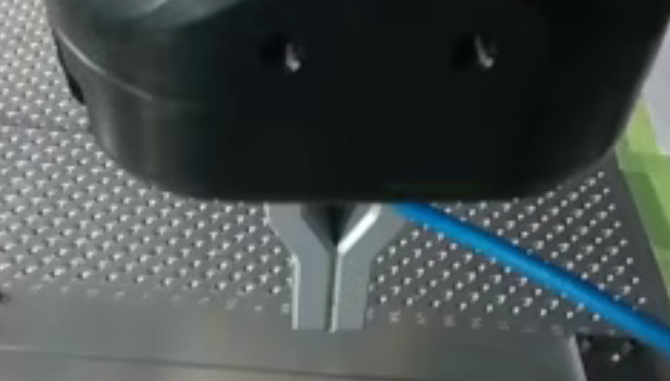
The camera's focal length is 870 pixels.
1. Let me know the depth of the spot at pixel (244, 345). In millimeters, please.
It's about 594 mm away.
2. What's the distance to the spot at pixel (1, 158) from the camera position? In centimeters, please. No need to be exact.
The spot at pixel (1, 158) sits about 69 cm away.
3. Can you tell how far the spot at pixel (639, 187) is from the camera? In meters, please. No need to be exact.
I'd estimate 0.78 m.
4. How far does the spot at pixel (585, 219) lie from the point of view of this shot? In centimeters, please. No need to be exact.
The camera is 74 cm from the spot at pixel (585, 219).
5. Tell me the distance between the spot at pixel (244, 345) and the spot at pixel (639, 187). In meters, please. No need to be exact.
Straight line: 0.39 m.
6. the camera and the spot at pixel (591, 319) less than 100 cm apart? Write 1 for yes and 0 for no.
1
